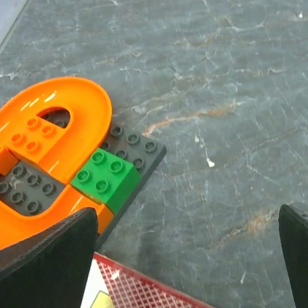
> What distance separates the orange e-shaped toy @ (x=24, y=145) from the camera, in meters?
0.221 meters
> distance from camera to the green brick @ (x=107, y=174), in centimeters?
20.7 centimeters
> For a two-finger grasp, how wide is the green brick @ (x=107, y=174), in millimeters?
36 millimeters
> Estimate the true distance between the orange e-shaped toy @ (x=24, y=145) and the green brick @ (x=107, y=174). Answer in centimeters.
6.8 centimeters
